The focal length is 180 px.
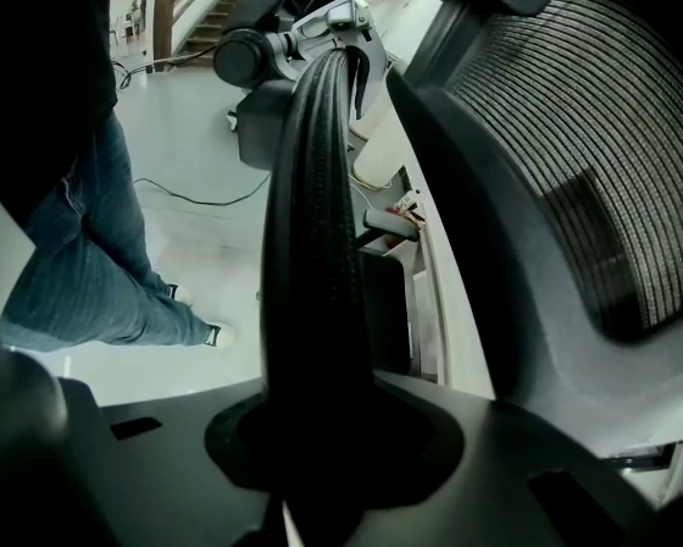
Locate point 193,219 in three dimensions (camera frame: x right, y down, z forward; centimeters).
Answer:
(-78.5, -29.9, 79.8)

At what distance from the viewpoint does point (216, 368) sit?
0.767 metres

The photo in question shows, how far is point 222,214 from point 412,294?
3.729 ft

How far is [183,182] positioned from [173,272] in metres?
0.504

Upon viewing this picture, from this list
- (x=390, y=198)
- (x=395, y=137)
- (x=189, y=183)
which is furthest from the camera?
(x=390, y=198)

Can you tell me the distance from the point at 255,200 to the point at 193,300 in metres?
0.646

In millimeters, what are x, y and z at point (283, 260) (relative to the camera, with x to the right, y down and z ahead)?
(-22, -5, 67)

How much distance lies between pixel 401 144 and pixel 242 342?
1469 millimetres

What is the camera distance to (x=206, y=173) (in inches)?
31.82

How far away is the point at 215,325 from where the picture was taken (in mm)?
805

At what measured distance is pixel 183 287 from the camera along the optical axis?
2.607 ft

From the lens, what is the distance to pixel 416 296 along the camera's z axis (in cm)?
104.4

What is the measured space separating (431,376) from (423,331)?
24.7cm

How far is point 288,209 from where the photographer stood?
0.070 m

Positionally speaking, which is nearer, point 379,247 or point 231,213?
point 231,213

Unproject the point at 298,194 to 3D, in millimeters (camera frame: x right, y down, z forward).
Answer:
(-18, -32, 71)

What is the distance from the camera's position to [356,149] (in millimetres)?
1439

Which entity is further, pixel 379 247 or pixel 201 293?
pixel 379 247

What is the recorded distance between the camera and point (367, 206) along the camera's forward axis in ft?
4.082

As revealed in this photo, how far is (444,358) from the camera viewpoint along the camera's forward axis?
530mm

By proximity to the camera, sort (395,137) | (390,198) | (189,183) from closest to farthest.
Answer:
1. (189,183)
2. (395,137)
3. (390,198)

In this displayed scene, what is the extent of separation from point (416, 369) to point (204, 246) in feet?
4.577

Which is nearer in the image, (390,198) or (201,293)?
(201,293)
